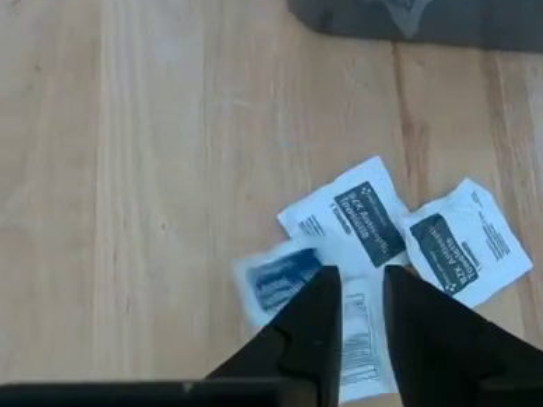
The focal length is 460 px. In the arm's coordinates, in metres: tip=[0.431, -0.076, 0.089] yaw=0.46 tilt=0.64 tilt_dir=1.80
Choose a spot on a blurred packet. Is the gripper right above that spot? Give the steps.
Blurred packet: pixel (280, 281)
Spot straight below the gripper: (305, 302)
Offset right in the image ≈ -0.012 m
Offset up in the image ≈ 0.008 m
Image right, in the arm's axes = (cos(yaw), sin(yaw)) = (cos(0.46), sin(0.46)) = (0.896, 0.444)
Image up, in the arm's axes = (-sin(yaw), cos(yaw)) = (-0.444, 0.896)
Move = offset right × image right + offset up × image up = -0.012 × (0.896, 0.444) + 0.008 × (-0.444, 0.896) = (-0.014, 0.002) m
Goal = tip + move = (0.431, -0.076) + (-0.014, 0.002) = (0.417, -0.074) m
Length of the move = √((-0.014)² + 0.002²) = 0.014 m
Lined up (within 0.02 m)? 0.014 < 0.02, so yes
